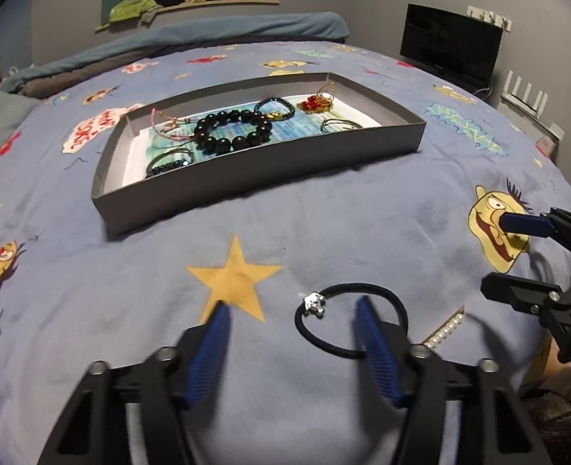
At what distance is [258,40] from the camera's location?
0.92 m

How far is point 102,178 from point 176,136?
4.37 inches

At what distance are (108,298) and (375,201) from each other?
18.6cm

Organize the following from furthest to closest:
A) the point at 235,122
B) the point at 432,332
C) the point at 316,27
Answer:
the point at 316,27 > the point at 235,122 > the point at 432,332

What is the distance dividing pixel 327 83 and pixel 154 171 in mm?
276

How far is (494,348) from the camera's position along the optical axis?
10.9 centimetres

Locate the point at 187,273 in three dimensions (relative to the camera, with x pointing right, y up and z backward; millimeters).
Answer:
(-56, -23, -133)

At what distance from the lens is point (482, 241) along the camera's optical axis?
0.515 ft

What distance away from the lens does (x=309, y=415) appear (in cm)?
9.4

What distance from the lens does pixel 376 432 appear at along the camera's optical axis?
0.09m

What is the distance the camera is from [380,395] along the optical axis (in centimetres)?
10.0

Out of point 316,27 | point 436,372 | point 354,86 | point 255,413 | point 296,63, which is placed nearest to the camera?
point 436,372

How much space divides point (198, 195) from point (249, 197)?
35mm

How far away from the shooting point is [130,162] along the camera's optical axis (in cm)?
21.9

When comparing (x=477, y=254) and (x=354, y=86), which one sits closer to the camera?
(x=477, y=254)

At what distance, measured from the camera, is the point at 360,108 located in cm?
28.8

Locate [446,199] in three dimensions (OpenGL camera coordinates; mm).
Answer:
(132, 29, -176)

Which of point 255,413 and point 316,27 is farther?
point 316,27

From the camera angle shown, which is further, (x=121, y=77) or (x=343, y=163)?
(x=121, y=77)

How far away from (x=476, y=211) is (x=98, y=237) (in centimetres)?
31.3

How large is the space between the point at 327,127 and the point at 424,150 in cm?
10.8

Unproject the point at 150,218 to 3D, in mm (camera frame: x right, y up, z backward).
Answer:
(-93, 10, -156)

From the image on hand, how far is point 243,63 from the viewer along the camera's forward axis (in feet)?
1.73
